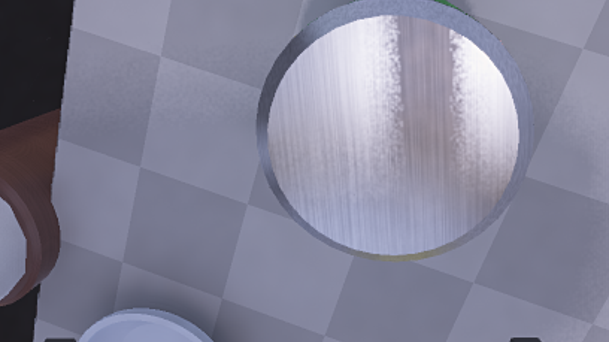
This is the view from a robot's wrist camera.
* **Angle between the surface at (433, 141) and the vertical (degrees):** 90 deg
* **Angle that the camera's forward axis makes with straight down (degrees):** 22 deg
